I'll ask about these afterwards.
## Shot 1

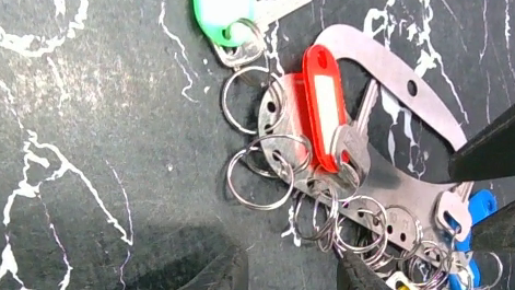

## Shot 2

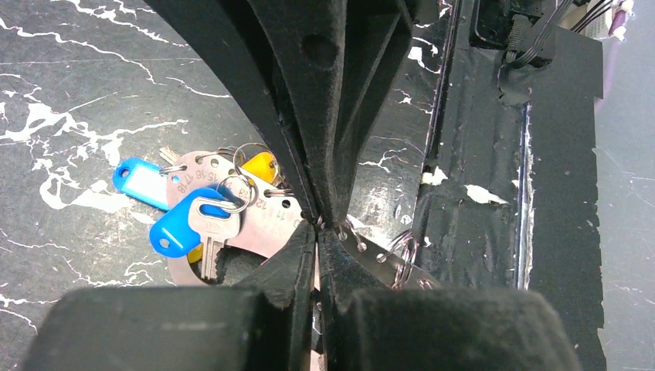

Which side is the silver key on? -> left
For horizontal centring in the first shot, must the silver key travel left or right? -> left
